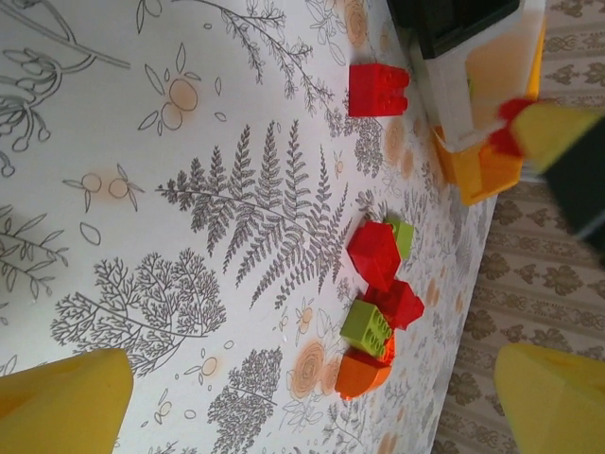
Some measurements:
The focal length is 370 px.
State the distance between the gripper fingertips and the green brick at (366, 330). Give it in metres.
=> 0.197
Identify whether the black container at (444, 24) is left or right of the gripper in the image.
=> right
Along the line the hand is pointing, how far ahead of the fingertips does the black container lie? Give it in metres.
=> 0.215
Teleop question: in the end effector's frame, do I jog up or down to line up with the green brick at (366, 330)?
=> down
